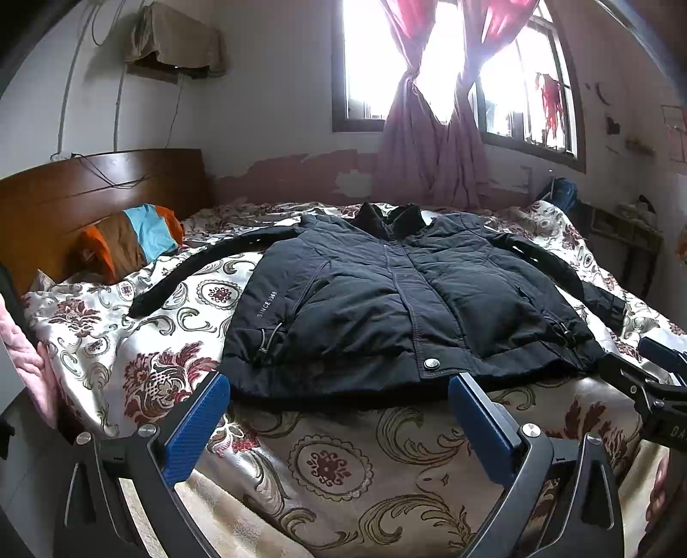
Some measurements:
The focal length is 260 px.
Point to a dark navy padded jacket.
[387, 301]

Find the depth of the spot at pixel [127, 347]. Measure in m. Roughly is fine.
0.28 m

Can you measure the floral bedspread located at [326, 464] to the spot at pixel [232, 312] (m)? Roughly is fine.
0.25 m

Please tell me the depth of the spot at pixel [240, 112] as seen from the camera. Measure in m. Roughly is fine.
1.25 m

